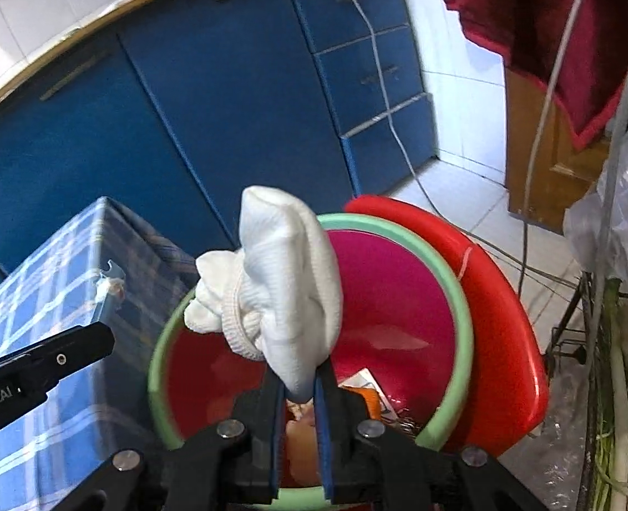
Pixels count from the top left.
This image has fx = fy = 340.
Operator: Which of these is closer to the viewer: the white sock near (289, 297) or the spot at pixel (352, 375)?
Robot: The white sock near (289, 297)
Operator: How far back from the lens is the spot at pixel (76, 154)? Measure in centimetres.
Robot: 50.1 cm
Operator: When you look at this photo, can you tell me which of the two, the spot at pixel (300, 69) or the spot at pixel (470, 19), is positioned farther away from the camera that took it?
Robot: The spot at pixel (300, 69)
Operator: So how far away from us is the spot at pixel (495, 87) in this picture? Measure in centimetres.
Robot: 77.4 cm
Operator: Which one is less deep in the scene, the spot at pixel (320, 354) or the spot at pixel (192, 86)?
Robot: The spot at pixel (320, 354)
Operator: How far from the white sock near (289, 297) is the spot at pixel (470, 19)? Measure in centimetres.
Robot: 57.3 cm
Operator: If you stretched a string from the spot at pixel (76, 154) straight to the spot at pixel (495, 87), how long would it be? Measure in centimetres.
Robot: 102.6 cm
